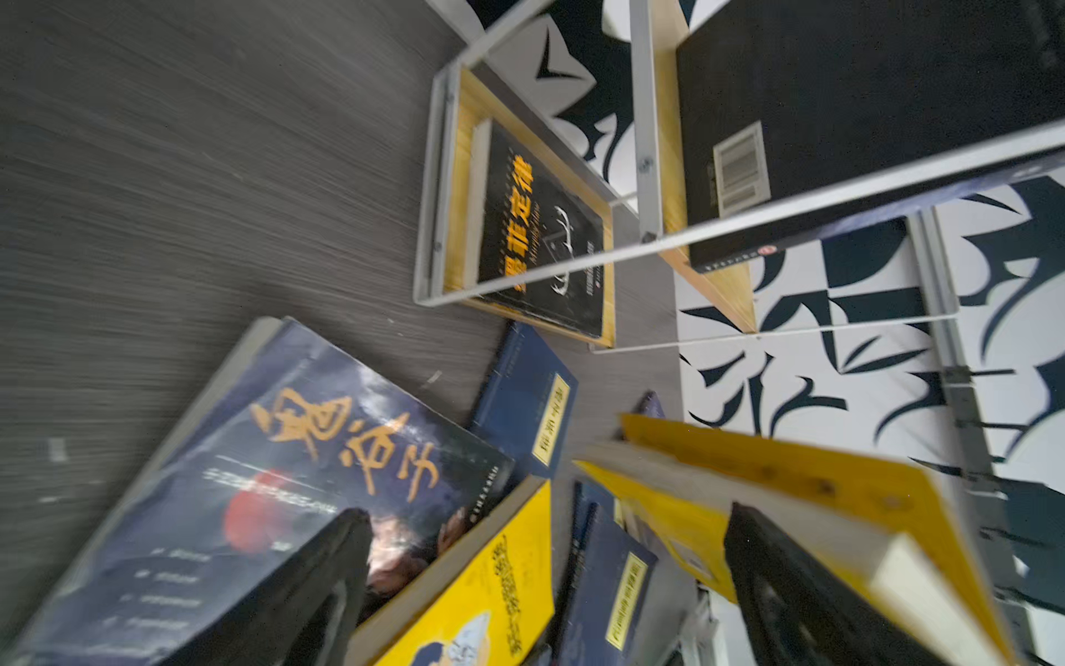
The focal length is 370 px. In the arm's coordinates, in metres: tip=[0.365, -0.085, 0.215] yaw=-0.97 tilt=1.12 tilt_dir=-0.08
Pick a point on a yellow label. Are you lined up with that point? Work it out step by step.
Yellow label: pixel (559, 389)
Where the gripper would land, going straight down: (279, 487)
Gap right in the picture ≈ 0.274 m
Gap up in the picture ≈ 0.079 m
Picture right, in the arm's axes = (cos(yaw), sin(yaw)) = (cos(-0.97), sin(-0.97)) = (0.565, -0.825)
Picture up, in the arm's axes = (-sin(yaw), cos(yaw)) = (0.825, 0.565)
Move = gap right × picture right + gap up × picture up = 0.274 × (0.565, -0.825) + 0.079 × (0.825, 0.565) = (0.220, -0.181) m
New position = tip + move = (0.365, -0.085) + (0.220, -0.181) = (0.585, -0.266) m
Length of the move = √(0.220² + (-0.181)²) = 0.285 m
Lined up (within 0.02 m)? 0.285 ≥ 0.02, so no
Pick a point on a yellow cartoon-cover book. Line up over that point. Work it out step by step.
Yellow cartoon-cover book: pixel (482, 625)
Where the gripper would land, going straight down: (279, 487)
Gap right in the picture ≈ 0.156 m
Gap up in the picture ≈ -0.105 m
Picture right, in the arm's axes = (cos(yaw), sin(yaw)) = (cos(-0.97), sin(-0.97)) = (0.565, -0.825)
Picture up, in the arm's axes = (-sin(yaw), cos(yaw)) = (0.825, 0.565)
Move = gap right × picture right + gap up × picture up = 0.156 × (0.565, -0.825) + (-0.105) × (0.825, 0.565) = (0.002, -0.188) m
New position = tip + move = (0.365, -0.085) + (0.002, -0.188) = (0.367, -0.273) m
Length of the move = √(0.002² + (-0.188)²) = 0.188 m
Lined up to begin with (within 0.02 m)? 0.188 ≥ 0.02, so no
